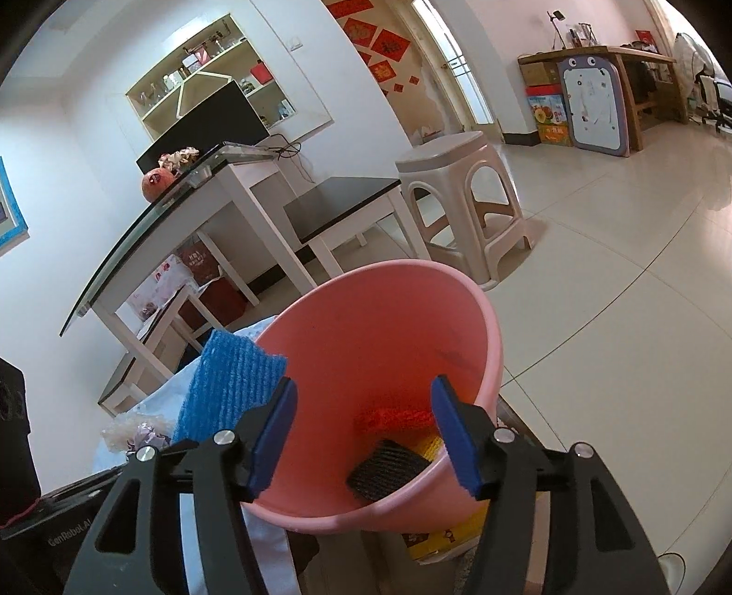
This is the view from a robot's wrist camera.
The estimated depth of the bucket seen at 488,337 from the camera is 138mm.
Pixel 540,411 lies at roughly 528mm from the camera.
Of pixel 357,195 and the yellow box seen at 442,538, the lower depth value goes to the yellow box seen at 442,538.
The 3D distance between the yellow box seen at 442,538 and the bucket seen at 488,337 comes to 267mm.
Along the camera's viewing axis, pixel 320,233 is 723mm out.
The distance between the camera and pixel 151,349 comes out to 1032mm.
